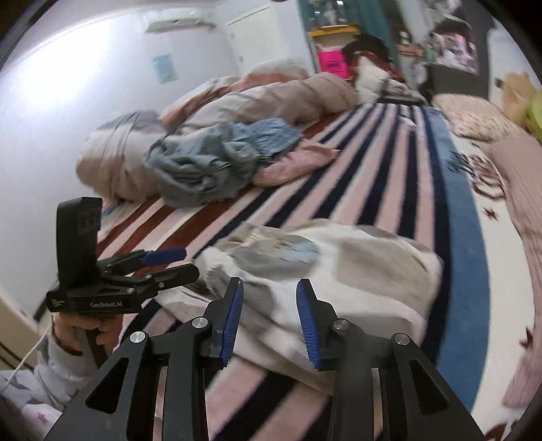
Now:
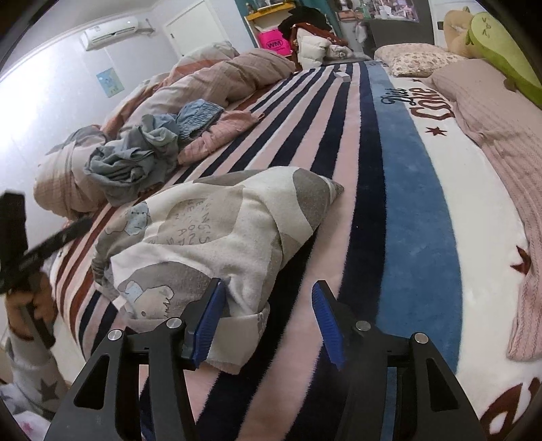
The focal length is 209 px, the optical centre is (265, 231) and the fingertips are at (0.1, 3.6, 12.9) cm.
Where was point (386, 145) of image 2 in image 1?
[454, 223]
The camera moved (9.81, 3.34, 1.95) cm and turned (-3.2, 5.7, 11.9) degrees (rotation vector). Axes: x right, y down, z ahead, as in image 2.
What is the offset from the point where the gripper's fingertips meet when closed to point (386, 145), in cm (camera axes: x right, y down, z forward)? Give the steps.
Match in image 1: (454, 223)
Lens distortion: large, but it has little effect on this depth
Without the rotation = (454, 223) rotated by (3.2, -5.7, -11.9) degrees = (414, 178)
Disparity in y = 178 - 145 = 33 px
Pixels from centre = 178 - 231 = -53 px
Depth = (focal length * move down - pixels from centre * move ahead) / disparity = (209 * 3.34 - (-53) * 1.95) / 33 = (698.06 - (-103.35)) / 33 = 801.41 / 33 = 24.3 cm
Right of the camera ~ 17.0 cm
Down from the camera ~ -12.1 cm
Offset = (right, down, depth) - fingertips = (17.0, -12.1, 24.3) - (0.1, 3.6, 12.9) = (16.9, -15.7, 11.4) cm
Would closing now pinch that exact spot? no
